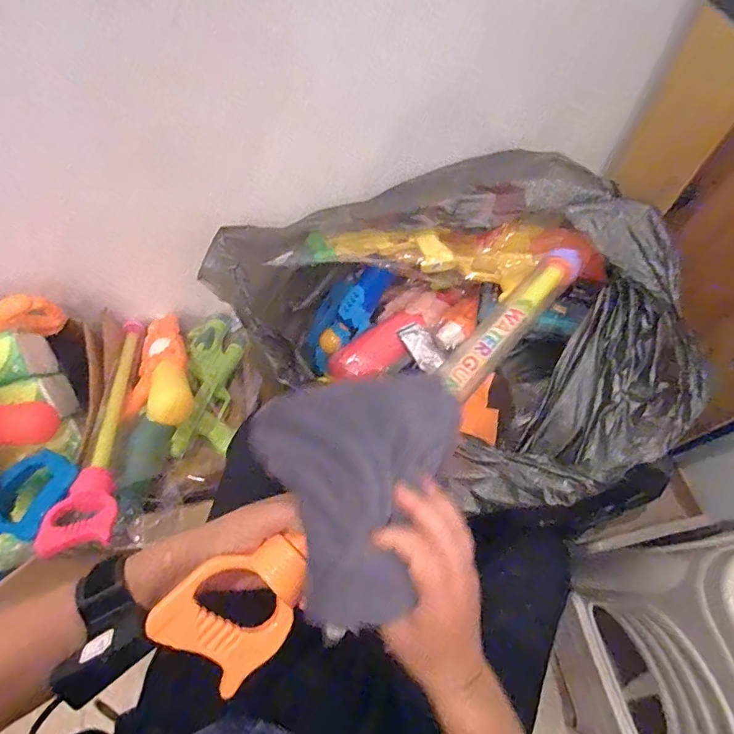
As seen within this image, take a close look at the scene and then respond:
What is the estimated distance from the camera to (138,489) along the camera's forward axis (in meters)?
0.705

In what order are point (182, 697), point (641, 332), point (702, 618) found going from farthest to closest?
point (641, 332) → point (702, 618) → point (182, 697)

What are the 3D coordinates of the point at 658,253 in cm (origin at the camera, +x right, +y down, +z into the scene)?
(37.1, -14.4, 57.0)

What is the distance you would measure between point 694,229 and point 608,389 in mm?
324

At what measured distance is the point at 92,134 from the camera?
2.339ft

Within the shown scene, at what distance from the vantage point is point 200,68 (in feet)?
2.290

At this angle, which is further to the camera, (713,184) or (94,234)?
(94,234)

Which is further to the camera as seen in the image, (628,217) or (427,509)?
(628,217)

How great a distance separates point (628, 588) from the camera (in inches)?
25.61

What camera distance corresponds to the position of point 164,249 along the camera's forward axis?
3.224ft

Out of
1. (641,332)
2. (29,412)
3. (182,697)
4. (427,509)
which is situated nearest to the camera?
(427,509)

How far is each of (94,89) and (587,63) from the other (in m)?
0.785

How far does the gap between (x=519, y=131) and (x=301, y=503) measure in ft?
2.664

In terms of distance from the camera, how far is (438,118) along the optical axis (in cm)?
86.2

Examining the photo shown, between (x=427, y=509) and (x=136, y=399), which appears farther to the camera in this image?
(x=136, y=399)

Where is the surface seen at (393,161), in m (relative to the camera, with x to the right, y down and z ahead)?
(0.056, -0.429, 0.937)

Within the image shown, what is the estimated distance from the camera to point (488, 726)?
1.057 feet

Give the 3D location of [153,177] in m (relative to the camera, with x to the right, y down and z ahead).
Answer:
(-0.398, -0.354, 0.838)

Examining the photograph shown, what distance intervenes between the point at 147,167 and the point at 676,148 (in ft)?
2.972

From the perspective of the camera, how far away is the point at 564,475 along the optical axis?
588 mm

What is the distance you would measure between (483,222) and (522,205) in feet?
0.189

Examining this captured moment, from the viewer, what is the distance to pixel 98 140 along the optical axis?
0.728 meters

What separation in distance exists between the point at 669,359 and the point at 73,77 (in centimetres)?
90.5
